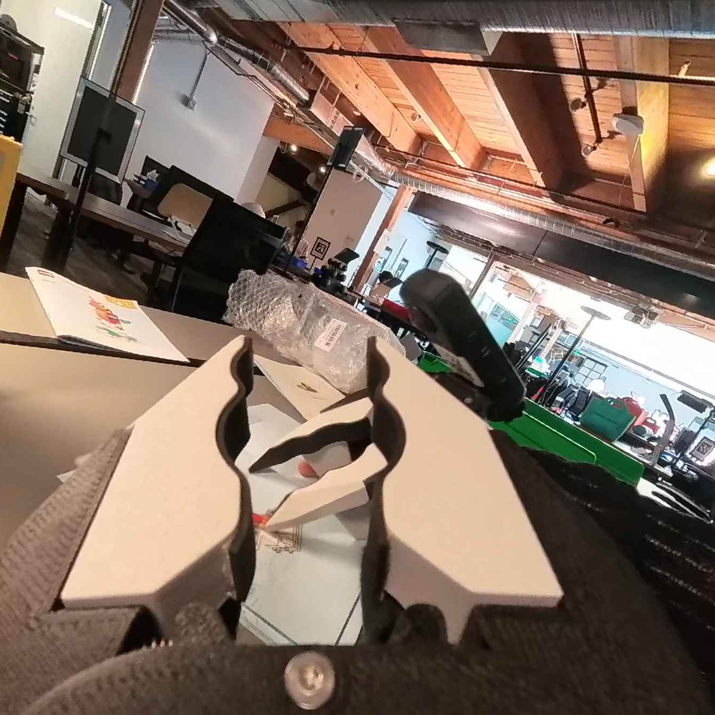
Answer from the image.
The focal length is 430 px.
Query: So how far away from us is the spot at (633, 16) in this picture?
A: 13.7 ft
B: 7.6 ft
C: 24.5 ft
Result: B
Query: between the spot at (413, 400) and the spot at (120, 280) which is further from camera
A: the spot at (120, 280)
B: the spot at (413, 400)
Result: A
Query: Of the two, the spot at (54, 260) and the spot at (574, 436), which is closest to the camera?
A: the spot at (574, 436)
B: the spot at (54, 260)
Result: A
